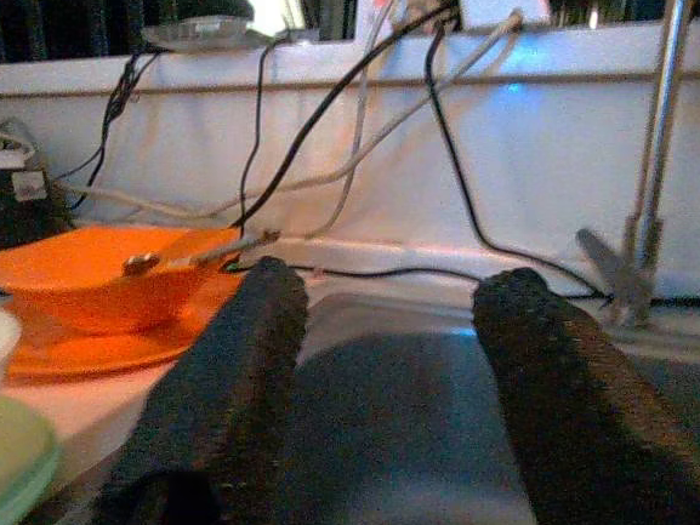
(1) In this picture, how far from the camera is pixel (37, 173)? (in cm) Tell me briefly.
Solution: Depth: 61.9 centimeters.
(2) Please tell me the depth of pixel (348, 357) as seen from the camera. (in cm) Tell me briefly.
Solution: 38.7 centimeters or so.
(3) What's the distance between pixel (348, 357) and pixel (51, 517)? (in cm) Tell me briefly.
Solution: I get 22.1 centimeters.
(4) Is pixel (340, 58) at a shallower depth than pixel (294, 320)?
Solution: no
